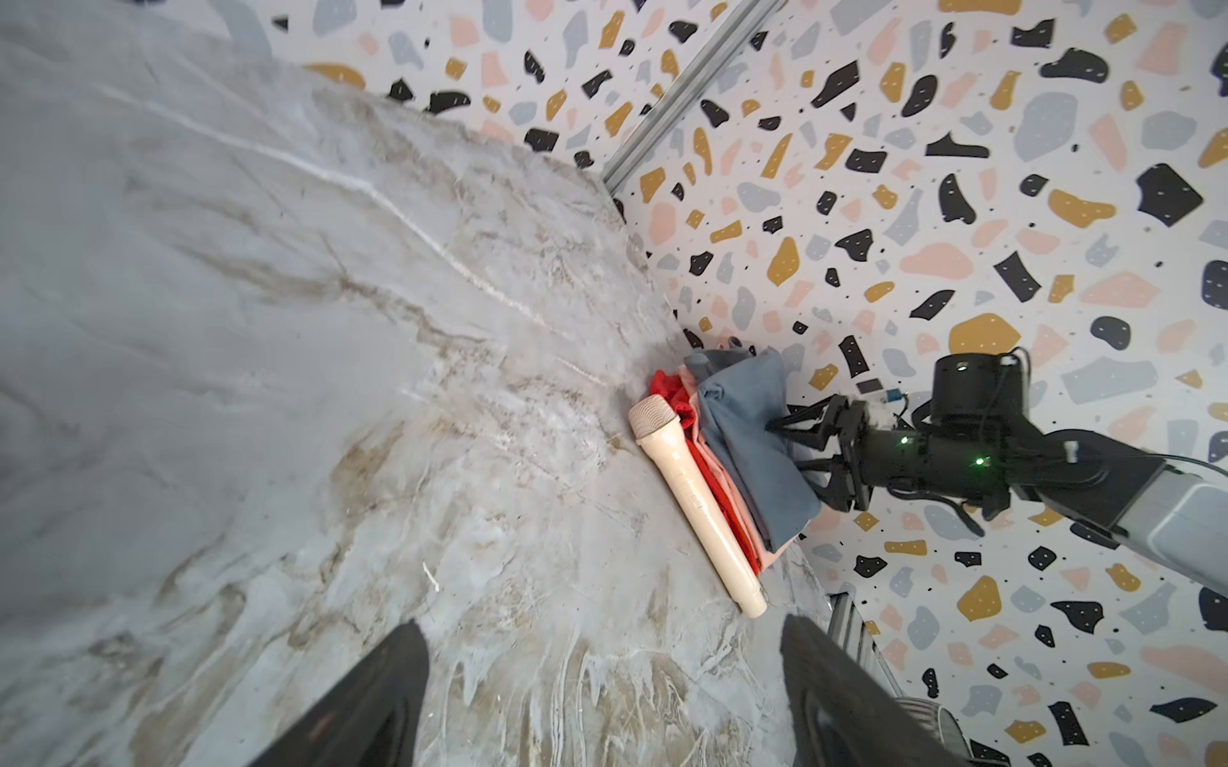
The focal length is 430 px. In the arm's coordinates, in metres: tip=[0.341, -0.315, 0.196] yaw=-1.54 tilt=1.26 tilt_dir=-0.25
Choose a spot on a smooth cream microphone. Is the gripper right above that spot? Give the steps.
Smooth cream microphone: pixel (691, 491)
Where the gripper would land: (342, 724)
Offset right in the image ≈ 0.250 m
Offset up in the image ≈ 0.187 m
Image right, in the arm's axes = (cos(yaw), sin(yaw)) = (cos(-1.54), sin(-1.54)) = (0.031, -1.000)
Image up, in the arm's axes = (-sin(yaw), cos(yaw)) = (1.000, 0.031)
Move = offset right × image right + offset up × image up = 0.250 × (0.031, -1.000) + 0.187 × (1.000, 0.031) = (0.195, -0.244) m
Goal = tip + move = (0.341, -0.315) + (0.195, -0.244) = (0.536, -0.559) m
Distance to move = √(0.195² + (-0.244)²) = 0.312 m
Lined up (within 0.02 m)? 0.312 ≥ 0.02, so no
